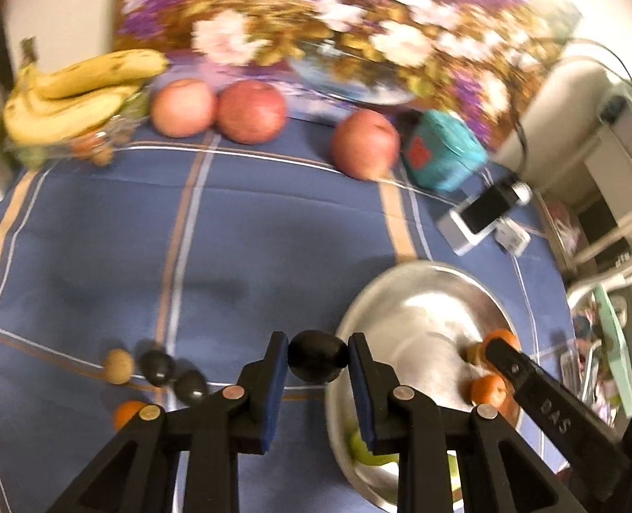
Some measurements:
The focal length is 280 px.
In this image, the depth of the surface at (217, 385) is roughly 17.3 cm.
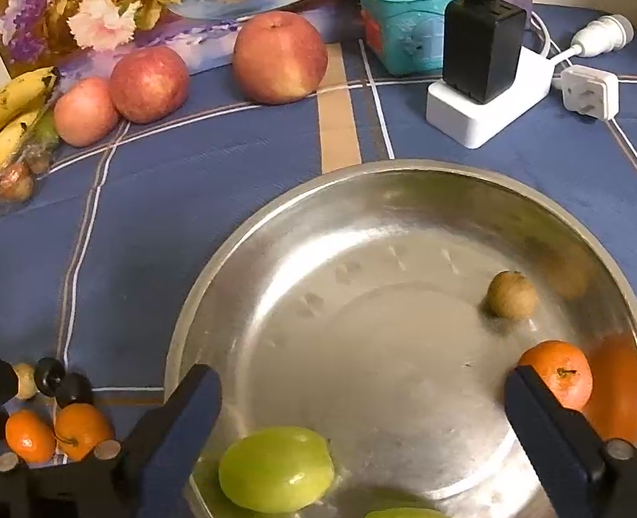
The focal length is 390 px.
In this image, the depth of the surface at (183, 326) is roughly 18.1 cm.
